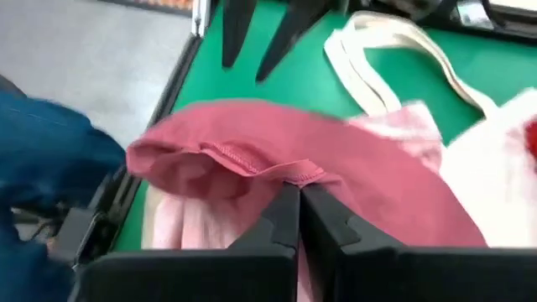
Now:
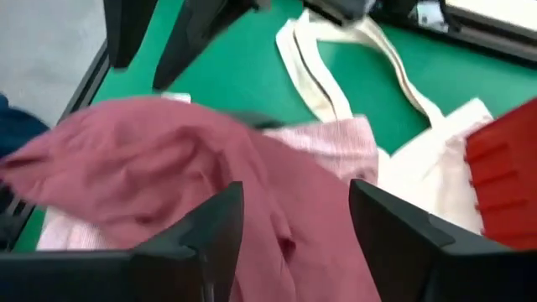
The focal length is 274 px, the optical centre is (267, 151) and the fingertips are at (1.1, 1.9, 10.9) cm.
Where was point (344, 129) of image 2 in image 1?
[404, 116]
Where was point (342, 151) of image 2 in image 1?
[406, 135]
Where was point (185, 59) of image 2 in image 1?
[280, 56]
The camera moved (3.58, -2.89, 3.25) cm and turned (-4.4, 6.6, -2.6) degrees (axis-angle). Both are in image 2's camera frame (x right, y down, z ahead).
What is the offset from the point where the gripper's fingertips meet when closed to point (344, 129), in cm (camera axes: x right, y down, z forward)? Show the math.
In image 1: (404, 116)
Lens distortion: small
Corrected for the turn = (404, 116) rotated by (4.4, -6.6, 2.6) degrees = (370, 102)
Parallax in y = 102 - 129 = -27 px
Pixels from centre = 102 - 151 = -49 px
Depth = (focal length * move down - pixels from centre * move ahead) / parallax = (274 * (-2.89) - (-49) * 3.25) / (-27) = (-791.86 - (-159.25)) / (-27) = -632.61 / (-27) = 23.4 cm
Right of the camera = (x - centre x) * depth / focal length = (344 - 267) * 23.4 / 274 = 6.6 cm
Down from the camera = (y - centre y) * depth / focal length = (129 - 151) * 23.4 / 274 = -1.9 cm
From the fingertips = (right, down, depth) - fingertips = (6.6, -1.9, 23.4) - (1.1, 1.9, 10.9) = (5.5, -3.8, 12.5) cm
Between the fingers? no
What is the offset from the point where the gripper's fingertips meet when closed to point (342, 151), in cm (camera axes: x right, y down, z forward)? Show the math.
In image 1: (406, 135)
Lens distortion: small
Corrected for the turn = (406, 135) rotated by (4.4, -6.6, 2.6) degrees = (370, 120)
Parallax in y = 120 - 151 = -31 px
Pixels from centre = 120 - 151 = -31 px
Depth = (focal length * move down - pixels from centre * move ahead) / parallax = (274 * (-2.89) - (-31) * 3.25) / (-31) = (-791.86 - (-100.75)) / (-31) = -691.11 / (-31) = 22.3 cm
Right of the camera = (x - centre x) * depth / focal length = (342 - 267) * 22.3 / 274 = 6.1 cm
Down from the camera = (y - centre y) * depth / focal length = (151 - 151) * 22.3 / 274 = 0.0 cm
From the fingertips = (right, down, depth) - fingertips = (6.1, 0.0, 22.3) - (1.1, 1.9, 10.9) = (5.0, -1.9, 11.4) cm
Between the fingers? no
